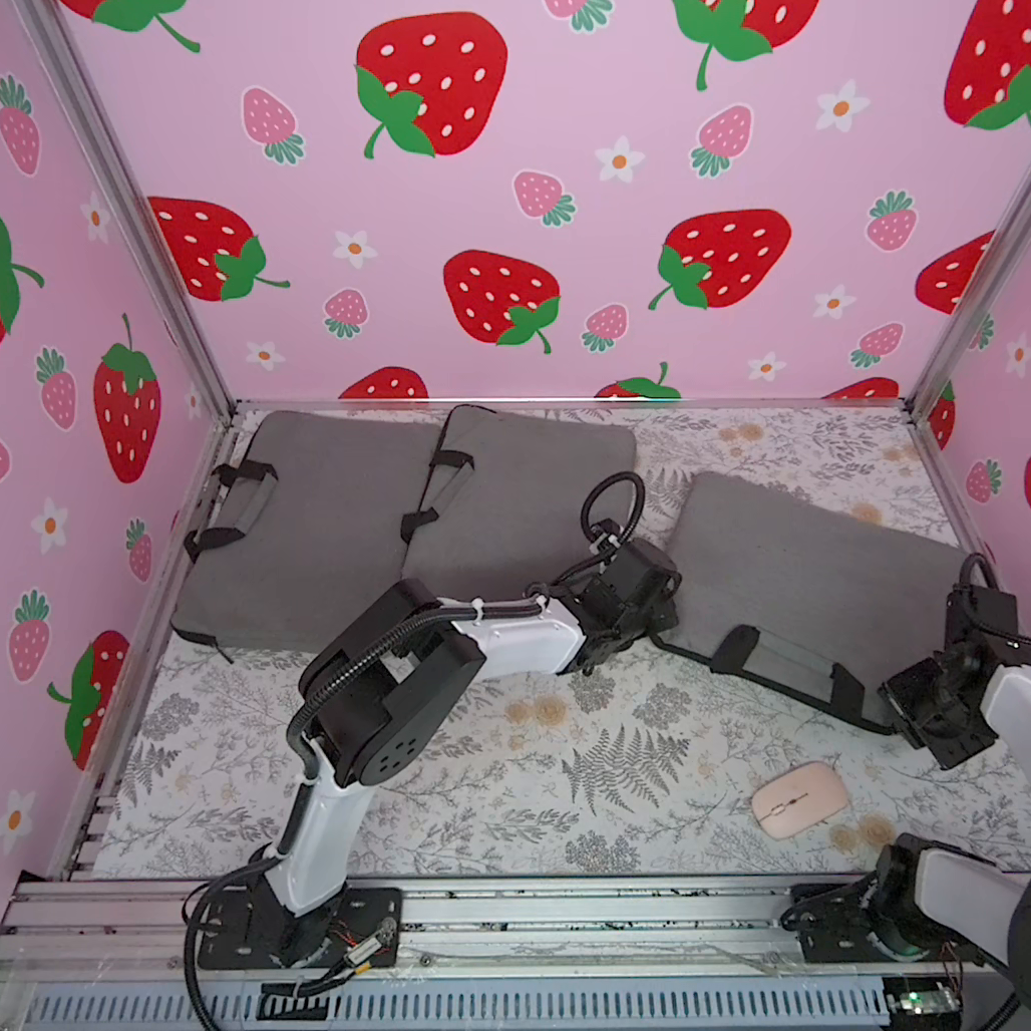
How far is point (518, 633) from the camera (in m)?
0.613
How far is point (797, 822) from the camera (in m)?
0.814
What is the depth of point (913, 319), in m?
1.148
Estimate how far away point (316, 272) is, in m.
1.086
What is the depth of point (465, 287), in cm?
111.1
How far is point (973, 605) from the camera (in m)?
0.710
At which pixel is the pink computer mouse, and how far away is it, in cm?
(788, 803), 81.3 cm
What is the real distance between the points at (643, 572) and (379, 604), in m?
0.292
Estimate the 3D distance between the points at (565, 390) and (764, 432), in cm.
34.1
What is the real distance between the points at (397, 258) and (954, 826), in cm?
101.4
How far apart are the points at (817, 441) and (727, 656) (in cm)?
45.2
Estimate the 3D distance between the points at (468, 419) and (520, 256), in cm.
26.3
